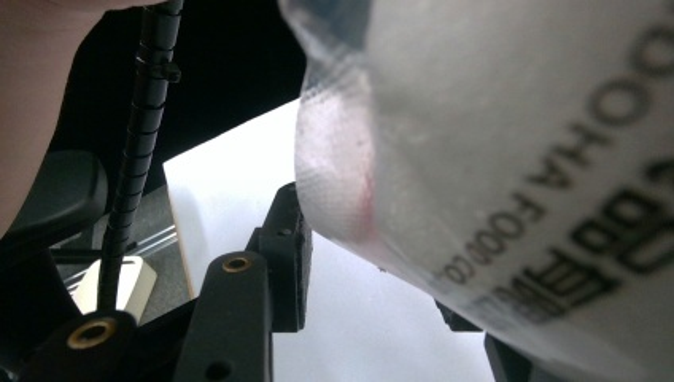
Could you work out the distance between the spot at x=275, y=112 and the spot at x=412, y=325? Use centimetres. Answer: 26.8 centimeters
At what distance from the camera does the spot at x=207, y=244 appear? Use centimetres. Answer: 28.8 centimeters
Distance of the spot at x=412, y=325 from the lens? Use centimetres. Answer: 20.7 centimeters
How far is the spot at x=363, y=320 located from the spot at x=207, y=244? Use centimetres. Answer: 14.8 centimeters
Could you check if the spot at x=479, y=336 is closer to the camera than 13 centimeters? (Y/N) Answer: N
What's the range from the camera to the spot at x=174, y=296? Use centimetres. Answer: 110.4 centimeters
